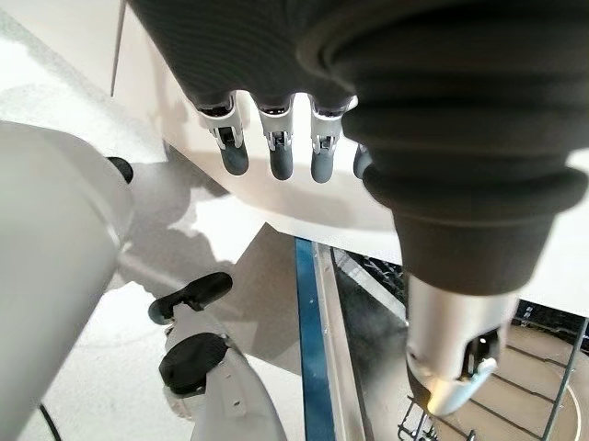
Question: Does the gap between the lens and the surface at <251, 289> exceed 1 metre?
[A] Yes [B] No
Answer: [B]

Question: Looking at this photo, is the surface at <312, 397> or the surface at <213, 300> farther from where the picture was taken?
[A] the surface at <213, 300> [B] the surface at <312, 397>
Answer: [A]

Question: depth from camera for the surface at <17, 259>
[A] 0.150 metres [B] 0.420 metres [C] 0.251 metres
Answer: [A]

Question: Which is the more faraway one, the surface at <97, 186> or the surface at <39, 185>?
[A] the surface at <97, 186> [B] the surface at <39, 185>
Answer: [A]

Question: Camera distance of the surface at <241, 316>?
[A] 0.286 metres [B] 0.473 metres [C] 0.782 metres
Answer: [C]

